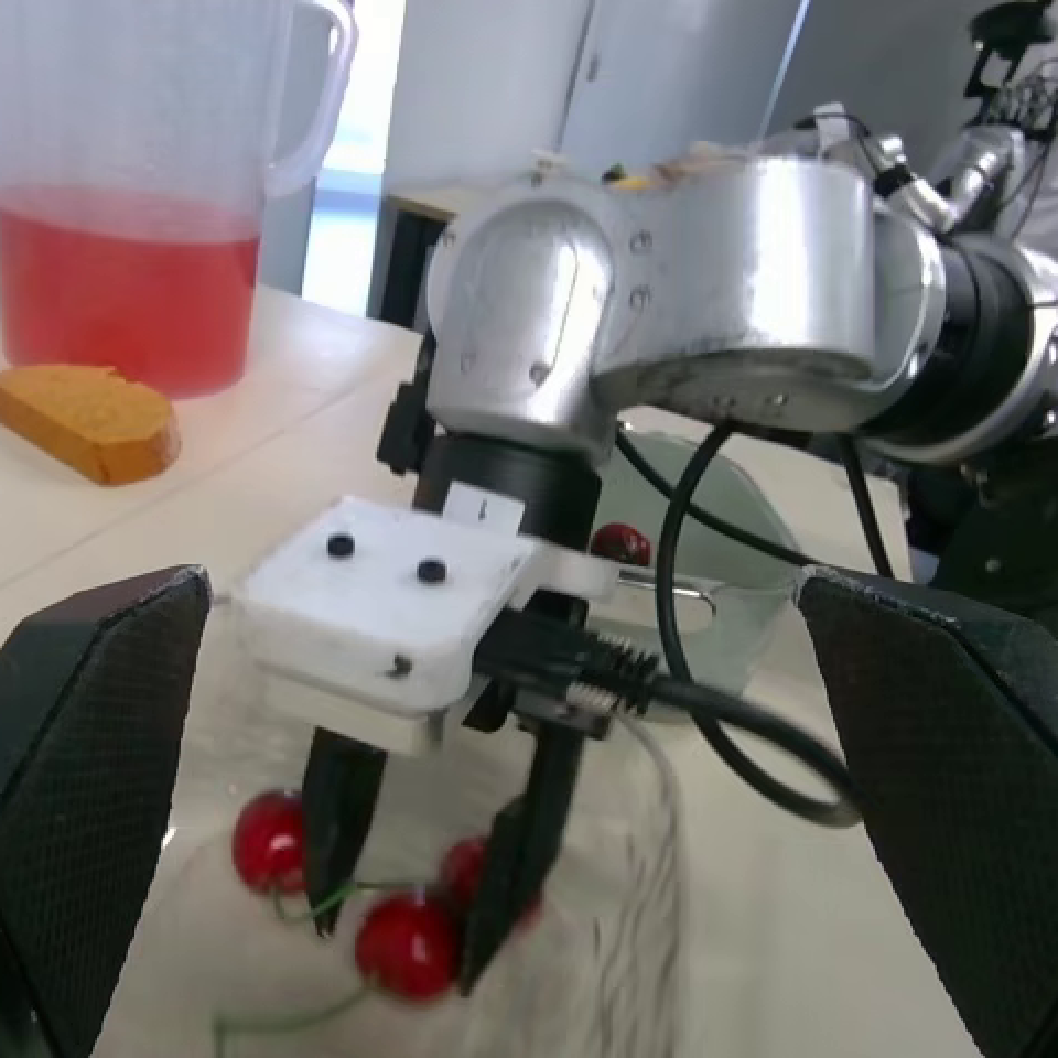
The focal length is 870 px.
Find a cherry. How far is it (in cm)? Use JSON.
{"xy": [265, 847], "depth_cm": 25.1}
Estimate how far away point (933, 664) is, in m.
0.075
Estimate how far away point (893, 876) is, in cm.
8.1
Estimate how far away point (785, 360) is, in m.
0.191
